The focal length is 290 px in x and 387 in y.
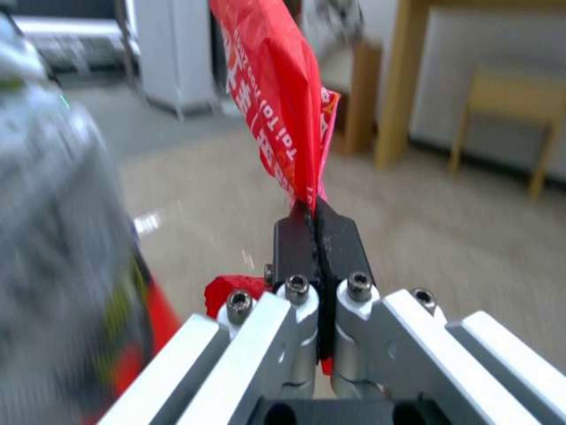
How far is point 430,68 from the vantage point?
1618 mm

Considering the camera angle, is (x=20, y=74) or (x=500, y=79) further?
(x=500, y=79)

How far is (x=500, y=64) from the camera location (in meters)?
1.413

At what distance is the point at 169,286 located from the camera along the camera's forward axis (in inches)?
27.71

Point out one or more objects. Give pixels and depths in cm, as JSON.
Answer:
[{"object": "red foil wrapper", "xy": [277, 106], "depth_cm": 11.9}]

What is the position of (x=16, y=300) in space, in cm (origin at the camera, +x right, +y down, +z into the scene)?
(-16.0, 3.9, 17.1)

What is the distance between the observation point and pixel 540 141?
1.371m

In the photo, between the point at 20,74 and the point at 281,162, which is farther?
the point at 20,74

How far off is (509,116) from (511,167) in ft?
0.642

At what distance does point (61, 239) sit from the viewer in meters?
0.188

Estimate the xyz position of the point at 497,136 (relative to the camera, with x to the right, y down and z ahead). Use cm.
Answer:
(109.6, -29.6, 147.0)

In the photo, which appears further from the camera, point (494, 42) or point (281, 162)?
point (494, 42)

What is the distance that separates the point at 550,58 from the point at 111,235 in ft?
5.904

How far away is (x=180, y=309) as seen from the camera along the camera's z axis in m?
0.646

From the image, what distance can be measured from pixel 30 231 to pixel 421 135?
1.886m

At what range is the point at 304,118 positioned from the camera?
117 mm

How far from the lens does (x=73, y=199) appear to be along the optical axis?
0.647ft

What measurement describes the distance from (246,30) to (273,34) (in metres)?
0.014
